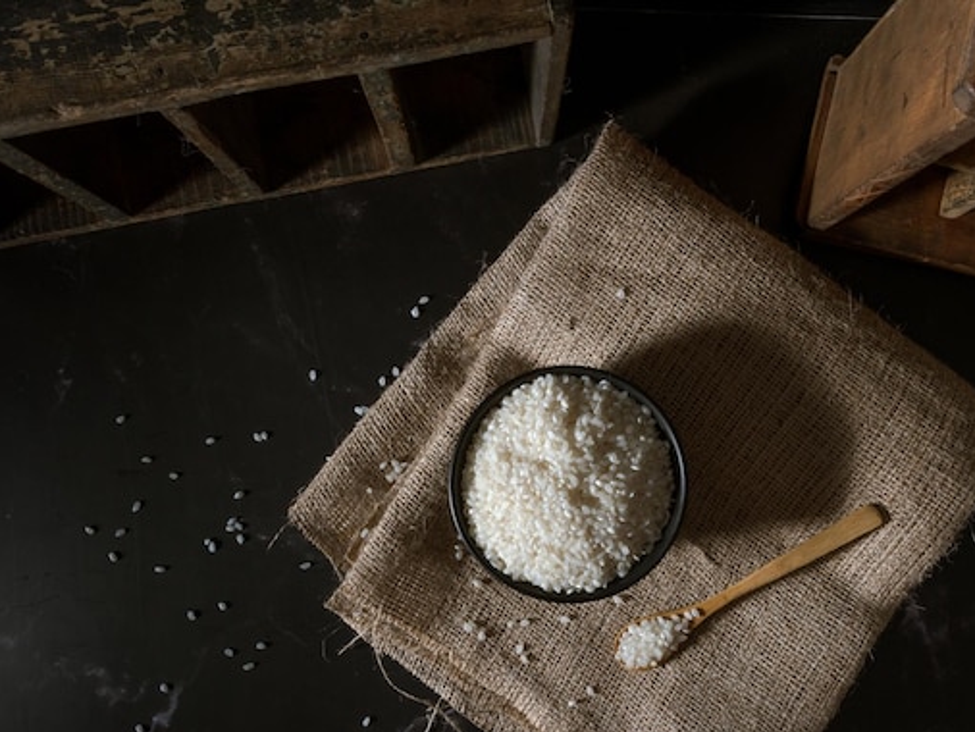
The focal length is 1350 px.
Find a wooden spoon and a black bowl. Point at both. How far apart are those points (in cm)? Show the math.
Wooden spoon: at (762, 576), depth: about 65.4 cm
Black bowl: at (644, 559), depth: about 62.3 cm
Gap in the image plane: about 6.1 cm
Depth gap = 65.4 - 62.3 = 3.1 cm
Total distance = sqrt(gap in the image plane^2 + depth gap^2) = sqrt(6.1^2 + 3.1^2) = 6.8 cm
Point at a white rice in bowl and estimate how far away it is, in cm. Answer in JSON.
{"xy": [567, 484], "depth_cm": 60.8}
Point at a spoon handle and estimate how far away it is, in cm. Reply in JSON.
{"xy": [796, 557], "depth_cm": 65.2}
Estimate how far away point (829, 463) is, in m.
0.659
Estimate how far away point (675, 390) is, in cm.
66.8
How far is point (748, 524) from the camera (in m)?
0.664
